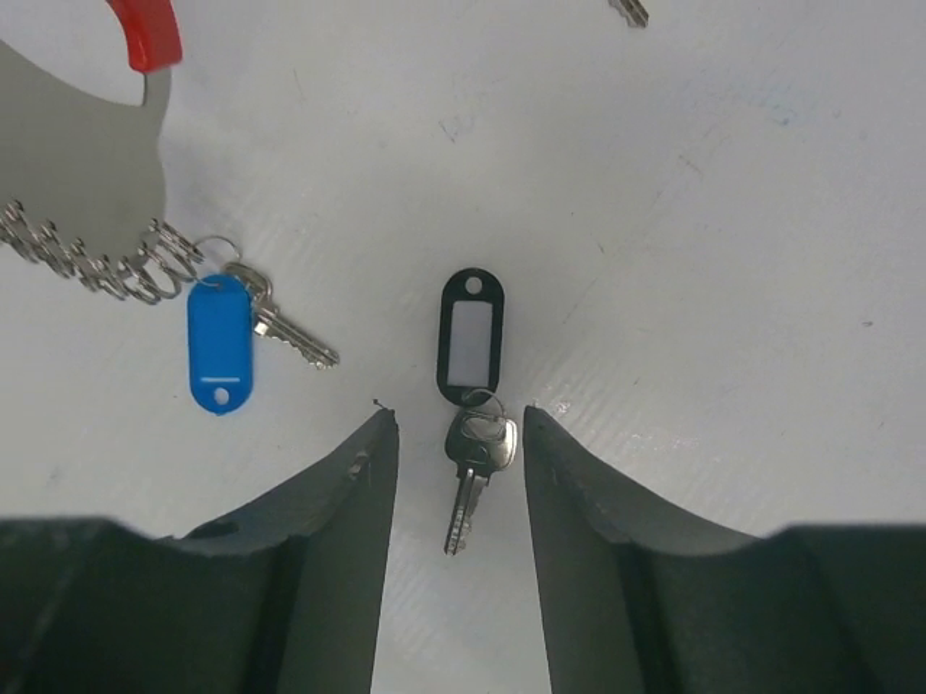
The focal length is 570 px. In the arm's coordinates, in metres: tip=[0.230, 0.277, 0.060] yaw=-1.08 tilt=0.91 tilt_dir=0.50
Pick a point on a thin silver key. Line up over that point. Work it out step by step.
Thin silver key: at (271, 324)
Where the gripper would land: (462, 408)
Error right in the picture ≈ -0.067 m
Error up in the picture ≈ 0.029 m
Picture right, in the arm's axes = (cos(yaw), sin(yaw)) = (cos(-1.08), sin(-1.08)) = (0.471, -0.882)
Picture up, in the arm's axes = (-sin(yaw), cos(yaw)) = (0.882, 0.471)
Move = error right × picture right + error up × picture up = -0.067 × (0.471, -0.882) + 0.029 × (0.882, 0.471) = (-0.006, 0.073) m
Target = tip + move = (0.230, 0.277) + (-0.006, 0.073) = (0.224, 0.350) m
Distance to move = √((-0.006)² + 0.073²) = 0.073 m
Lined up before the move (within 0.02 m)? 0.073 ≥ 0.02, so no
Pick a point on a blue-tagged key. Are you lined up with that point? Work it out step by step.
Blue-tagged key: at (220, 321)
Where the gripper would land: (462, 408)
Error right in the picture ≈ -0.084 m
Error up in the picture ≈ 0.030 m
Picture right, in the arm's axes = (cos(yaw), sin(yaw)) = (cos(-1.08), sin(-1.08)) = (0.471, -0.882)
Picture up, in the arm's axes = (-sin(yaw), cos(yaw)) = (0.882, 0.471)
Move = error right × picture right + error up × picture up = -0.084 × (0.471, -0.882) + 0.030 × (0.882, 0.471) = (-0.013, 0.088) m
Target = tip + move = (0.230, 0.277) + (-0.013, 0.088) = (0.217, 0.365) m
Distance to move = √((-0.013)² + 0.088²) = 0.089 m
Lined up (within 0.02 m)? 0.089 ≥ 0.02, so no
